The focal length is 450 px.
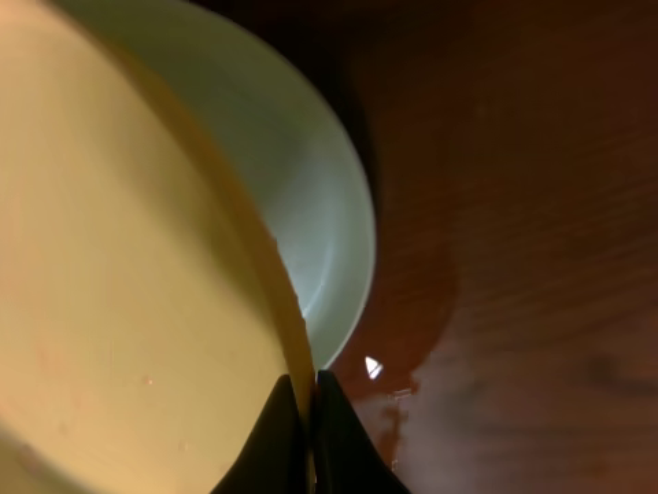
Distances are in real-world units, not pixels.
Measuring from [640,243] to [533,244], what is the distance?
4.7 centimetres

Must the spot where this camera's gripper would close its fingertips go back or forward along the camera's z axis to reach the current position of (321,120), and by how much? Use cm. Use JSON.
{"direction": "forward", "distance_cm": 7.0}

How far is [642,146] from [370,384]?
0.514 feet

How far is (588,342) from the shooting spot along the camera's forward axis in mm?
224

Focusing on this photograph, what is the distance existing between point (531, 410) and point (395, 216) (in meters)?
0.133

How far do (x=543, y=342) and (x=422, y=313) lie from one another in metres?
0.062

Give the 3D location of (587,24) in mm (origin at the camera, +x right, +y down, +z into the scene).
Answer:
(94, -81, 168)

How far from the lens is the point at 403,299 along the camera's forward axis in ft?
0.683

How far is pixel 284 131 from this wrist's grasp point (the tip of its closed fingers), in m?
0.107

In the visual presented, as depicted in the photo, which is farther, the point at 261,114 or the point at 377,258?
the point at 377,258

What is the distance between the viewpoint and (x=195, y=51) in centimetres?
15.3

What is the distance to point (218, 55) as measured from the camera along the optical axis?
15.4 cm

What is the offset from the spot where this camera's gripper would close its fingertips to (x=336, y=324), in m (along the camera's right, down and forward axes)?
(0.011, 0.000, 0.103)

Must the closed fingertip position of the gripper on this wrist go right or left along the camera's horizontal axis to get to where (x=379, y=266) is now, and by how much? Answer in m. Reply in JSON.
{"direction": "right", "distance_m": 0.029}

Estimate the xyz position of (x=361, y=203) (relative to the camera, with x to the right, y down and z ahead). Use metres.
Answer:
(0.012, -0.017, 0.179)

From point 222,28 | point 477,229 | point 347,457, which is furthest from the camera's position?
point 477,229

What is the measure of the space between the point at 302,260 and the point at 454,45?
0.101 m

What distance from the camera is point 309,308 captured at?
19.7 centimetres

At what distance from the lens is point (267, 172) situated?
175 mm

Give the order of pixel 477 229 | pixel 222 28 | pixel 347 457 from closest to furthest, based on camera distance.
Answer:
1. pixel 347 457
2. pixel 222 28
3. pixel 477 229

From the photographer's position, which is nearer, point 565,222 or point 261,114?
point 261,114

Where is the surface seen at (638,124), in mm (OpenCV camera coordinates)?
(122, -49, 184)

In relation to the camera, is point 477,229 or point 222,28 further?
point 477,229

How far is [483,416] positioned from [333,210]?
14.2 cm

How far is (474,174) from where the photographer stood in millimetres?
187

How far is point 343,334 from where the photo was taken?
0.199m

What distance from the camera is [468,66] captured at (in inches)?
6.71
